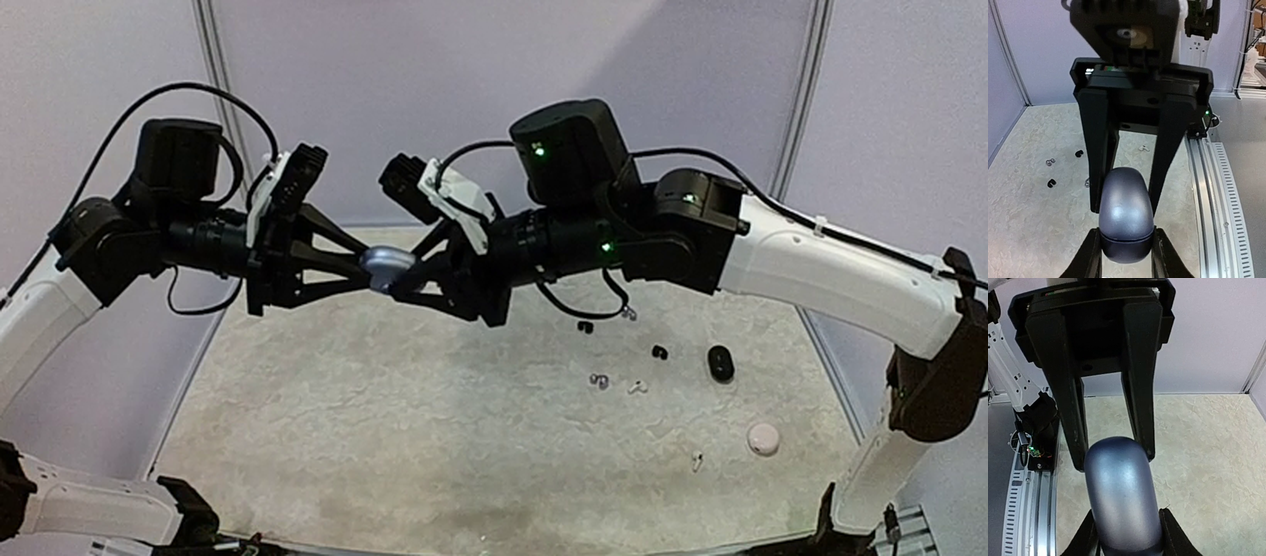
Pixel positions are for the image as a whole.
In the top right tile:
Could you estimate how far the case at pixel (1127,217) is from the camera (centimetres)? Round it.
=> Estimated at 8 cm.
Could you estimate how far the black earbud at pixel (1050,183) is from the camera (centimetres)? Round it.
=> Estimated at 54 cm.
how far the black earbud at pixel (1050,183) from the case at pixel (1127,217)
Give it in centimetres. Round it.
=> It comes to 52 cm.
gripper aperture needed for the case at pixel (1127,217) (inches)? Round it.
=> 1 in wide.
